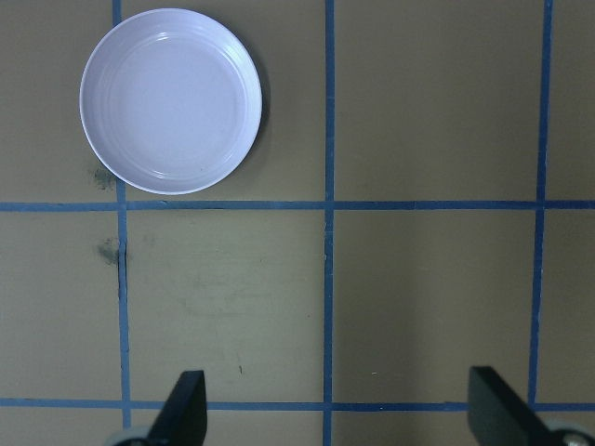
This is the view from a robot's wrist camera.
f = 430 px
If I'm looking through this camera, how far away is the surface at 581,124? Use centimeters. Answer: I'd estimate 48.4 centimeters.
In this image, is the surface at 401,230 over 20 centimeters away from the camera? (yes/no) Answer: Yes
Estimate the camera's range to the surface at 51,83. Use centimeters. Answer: Approximately 49.1 centimeters.
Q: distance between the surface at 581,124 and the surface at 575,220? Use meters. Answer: 0.110 meters or so.
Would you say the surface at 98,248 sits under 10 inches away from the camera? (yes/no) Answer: No
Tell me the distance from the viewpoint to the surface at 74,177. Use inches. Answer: Its depth is about 19.6 inches.
